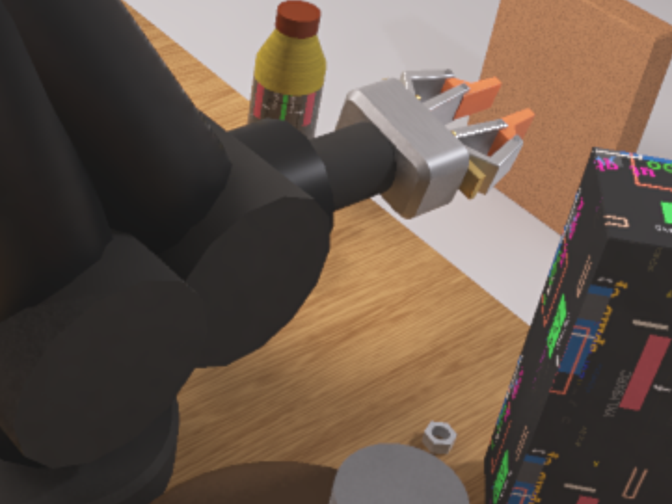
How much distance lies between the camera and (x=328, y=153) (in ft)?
2.217

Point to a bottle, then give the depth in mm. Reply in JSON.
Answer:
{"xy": [291, 69], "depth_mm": 801}

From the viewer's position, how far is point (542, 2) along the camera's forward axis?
186.0 cm

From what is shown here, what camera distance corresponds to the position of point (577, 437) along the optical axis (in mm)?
574

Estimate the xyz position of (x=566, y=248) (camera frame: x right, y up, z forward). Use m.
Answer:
(0.107, 0.002, 0.571)

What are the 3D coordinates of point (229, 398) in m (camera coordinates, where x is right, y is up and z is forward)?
(-0.061, -0.085, 0.691)

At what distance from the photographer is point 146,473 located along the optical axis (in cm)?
59.7

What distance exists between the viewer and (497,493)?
634mm

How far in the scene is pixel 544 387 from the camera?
56.9 cm

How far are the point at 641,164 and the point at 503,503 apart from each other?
0.186 metres

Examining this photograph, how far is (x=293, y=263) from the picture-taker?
0.627 m

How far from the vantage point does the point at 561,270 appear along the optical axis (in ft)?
1.887
